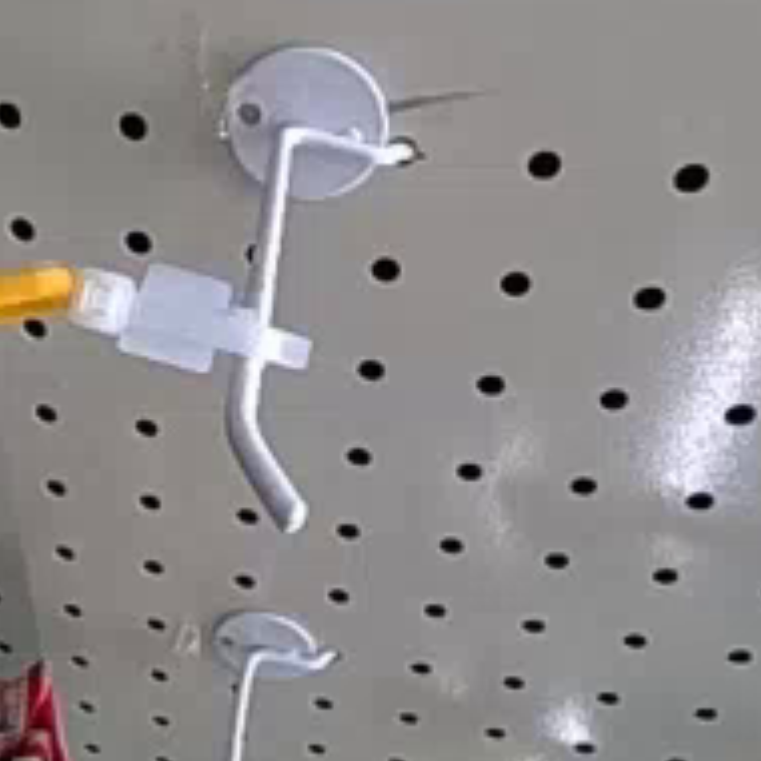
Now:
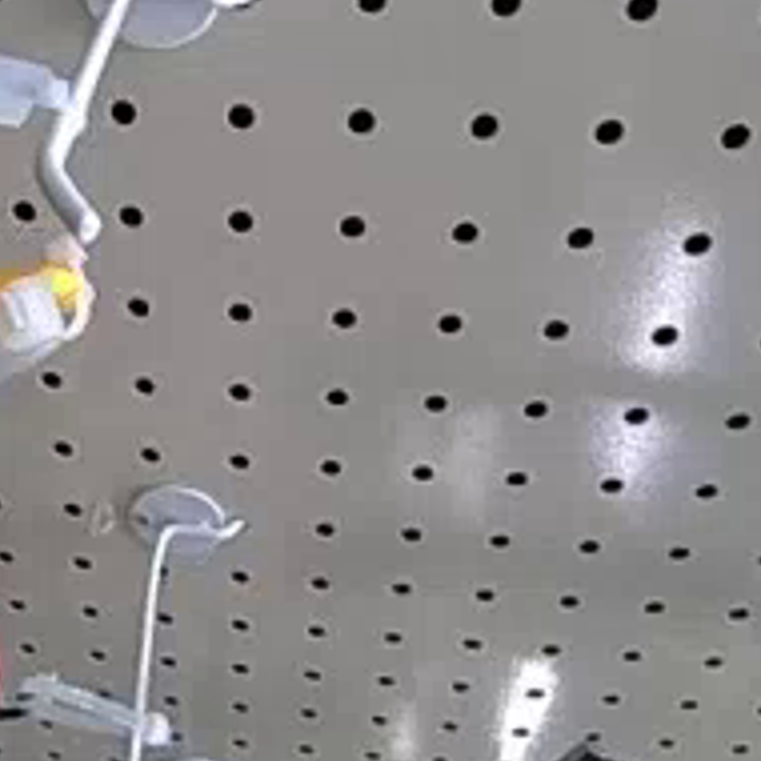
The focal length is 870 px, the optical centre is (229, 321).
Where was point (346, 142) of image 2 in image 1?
[496, 303]
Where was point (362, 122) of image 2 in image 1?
[516, 284]
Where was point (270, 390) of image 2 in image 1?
[380, 532]
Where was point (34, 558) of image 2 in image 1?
[109, 666]
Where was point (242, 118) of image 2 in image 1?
[386, 271]
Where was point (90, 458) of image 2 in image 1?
[180, 579]
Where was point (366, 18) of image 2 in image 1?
[536, 183]
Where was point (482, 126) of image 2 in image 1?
[647, 298]
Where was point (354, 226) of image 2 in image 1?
[492, 384]
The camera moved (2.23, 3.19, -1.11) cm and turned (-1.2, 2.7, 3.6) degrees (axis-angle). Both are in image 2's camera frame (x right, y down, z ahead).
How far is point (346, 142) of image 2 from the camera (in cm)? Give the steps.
Same point in image 1: (496, 303)
Lens distortion: small
Corrected for the turn = (496, 303) rotated by (1.2, -2.7, -3.6) degrees = (450, 270)
Shift in y = 270 - 142 = 128 px
Pixels from centre = 270 - 321 = -51 px
Depth = (focal length · move down - pixels from centre · move ahead) / shift = (870 · 3.19 - (-51) · (-1.11)) / 128 = (2775.3 - 56.61) / 128 = 2718.69 / 128 = 21.2 cm
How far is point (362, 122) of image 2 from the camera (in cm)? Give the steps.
Same point in image 1: (516, 284)
Lens distortion: small
Corrected for the turn = (516, 284) rotated by (1.2, -2.7, -3.6) degrees = (468, 250)
Shift in y = 250 - 122 = 128 px
Pixels from centre = 250 - 321 = -71 px
Depth = (focal length · move down - pixels from centre · move ahead) / shift = (870 · 3.19 - (-71) · (-1.11)) / 128 = (2775.3 - 78.81) / 128 = 2696.49 / 128 = 21.1 cm
